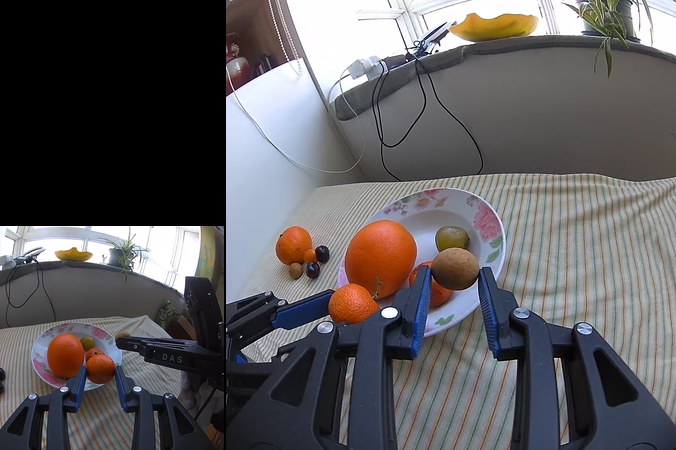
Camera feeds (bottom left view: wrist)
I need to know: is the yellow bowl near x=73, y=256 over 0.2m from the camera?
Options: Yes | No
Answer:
Yes
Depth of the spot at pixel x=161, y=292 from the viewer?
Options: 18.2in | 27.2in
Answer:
27.2in
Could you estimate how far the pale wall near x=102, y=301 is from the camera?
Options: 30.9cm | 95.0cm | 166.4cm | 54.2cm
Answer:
54.2cm
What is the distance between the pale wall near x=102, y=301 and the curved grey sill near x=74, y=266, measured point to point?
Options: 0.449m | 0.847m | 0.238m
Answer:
0.238m
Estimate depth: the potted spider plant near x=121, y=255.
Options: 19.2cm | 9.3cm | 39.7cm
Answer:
39.7cm
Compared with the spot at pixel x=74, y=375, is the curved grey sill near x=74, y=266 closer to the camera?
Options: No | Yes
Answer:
No
